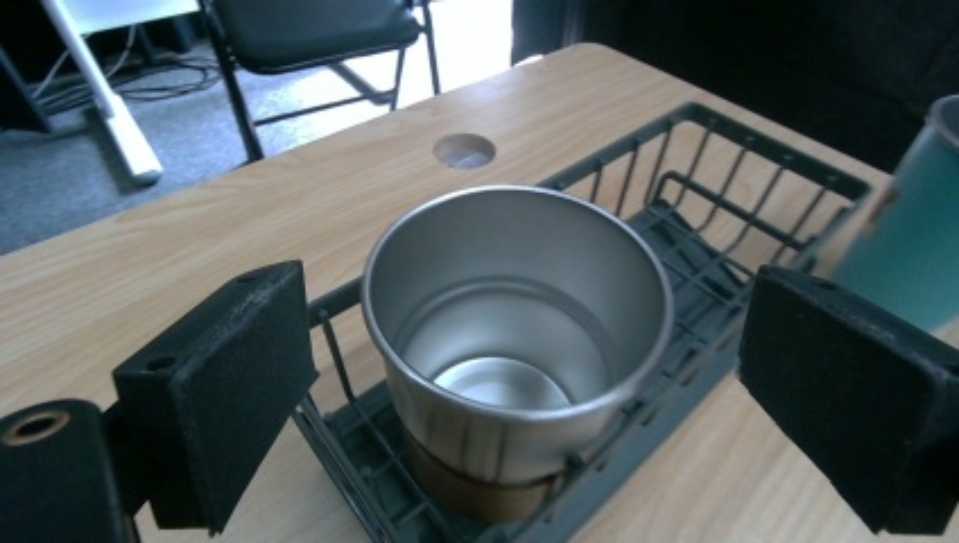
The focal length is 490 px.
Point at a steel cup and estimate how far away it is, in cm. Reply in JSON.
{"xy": [514, 340], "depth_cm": 19.0}
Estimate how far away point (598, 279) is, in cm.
15.7
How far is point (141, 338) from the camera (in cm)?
26.2
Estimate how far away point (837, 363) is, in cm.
7.2
